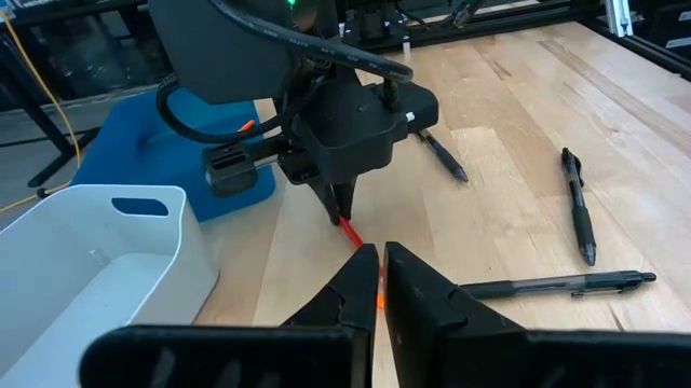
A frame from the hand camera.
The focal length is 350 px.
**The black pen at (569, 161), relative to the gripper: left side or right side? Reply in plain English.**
My answer: right.

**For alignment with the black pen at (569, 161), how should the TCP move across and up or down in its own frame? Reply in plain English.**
The gripper should go 7.6 in right and 0.9 in down.

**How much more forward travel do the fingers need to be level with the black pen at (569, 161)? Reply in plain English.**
Still 8.5 in.

